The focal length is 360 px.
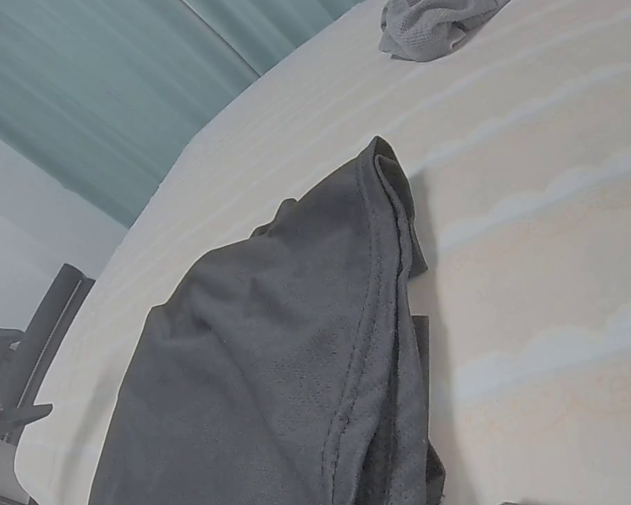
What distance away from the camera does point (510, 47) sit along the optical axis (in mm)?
257

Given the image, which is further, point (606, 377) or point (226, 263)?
point (226, 263)

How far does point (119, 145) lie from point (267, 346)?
2.32m

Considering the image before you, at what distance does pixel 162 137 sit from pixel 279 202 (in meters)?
1.95

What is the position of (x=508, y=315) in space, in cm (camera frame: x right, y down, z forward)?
(7.2, 2.1, 12.2)

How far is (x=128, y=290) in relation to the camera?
0.60m

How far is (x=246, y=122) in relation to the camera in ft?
2.66

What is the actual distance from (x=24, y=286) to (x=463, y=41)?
2874mm

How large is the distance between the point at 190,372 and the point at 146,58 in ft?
6.31

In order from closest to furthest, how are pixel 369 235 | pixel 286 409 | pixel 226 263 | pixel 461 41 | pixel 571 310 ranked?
pixel 571 310 < pixel 286 409 < pixel 369 235 < pixel 226 263 < pixel 461 41

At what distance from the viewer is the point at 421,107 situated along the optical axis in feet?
0.91

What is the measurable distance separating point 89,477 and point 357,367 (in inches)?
13.71

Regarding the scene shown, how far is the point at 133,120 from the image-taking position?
1924mm

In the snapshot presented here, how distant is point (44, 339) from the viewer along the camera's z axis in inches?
75.24

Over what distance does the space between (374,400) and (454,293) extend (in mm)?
62

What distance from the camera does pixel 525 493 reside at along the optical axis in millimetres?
79

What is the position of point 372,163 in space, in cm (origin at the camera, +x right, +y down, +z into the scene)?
(3.0, -4.9, 19.7)

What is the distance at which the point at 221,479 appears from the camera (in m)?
0.15

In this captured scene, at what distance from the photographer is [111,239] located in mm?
2460

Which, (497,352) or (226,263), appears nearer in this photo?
(497,352)

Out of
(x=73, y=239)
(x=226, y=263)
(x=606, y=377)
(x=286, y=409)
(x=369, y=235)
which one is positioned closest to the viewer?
(x=606, y=377)

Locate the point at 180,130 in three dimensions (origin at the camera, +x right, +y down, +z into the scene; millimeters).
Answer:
(-739, -686, 1941)

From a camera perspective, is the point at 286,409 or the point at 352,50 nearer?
the point at 286,409
